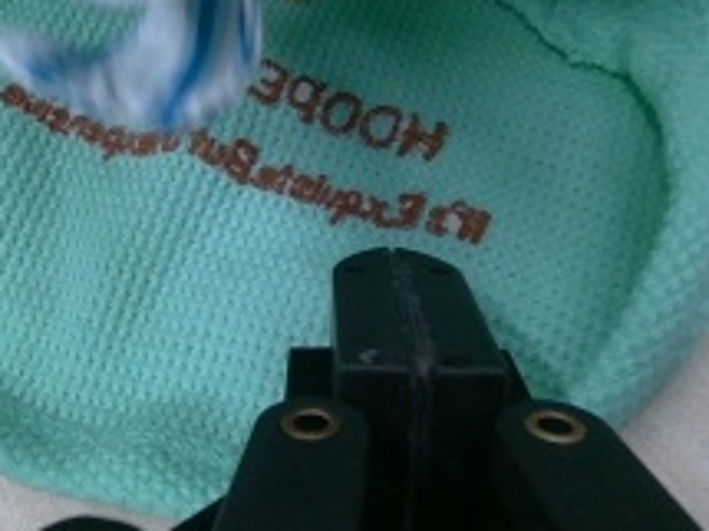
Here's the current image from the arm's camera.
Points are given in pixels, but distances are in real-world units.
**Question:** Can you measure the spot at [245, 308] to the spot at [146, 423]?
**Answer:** Roughly 2.4 cm

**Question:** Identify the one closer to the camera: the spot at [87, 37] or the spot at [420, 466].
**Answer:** The spot at [420, 466]

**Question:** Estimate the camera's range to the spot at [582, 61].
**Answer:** Roughly 13.6 cm

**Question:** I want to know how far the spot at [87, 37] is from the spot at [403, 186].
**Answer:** Roughly 7.2 cm

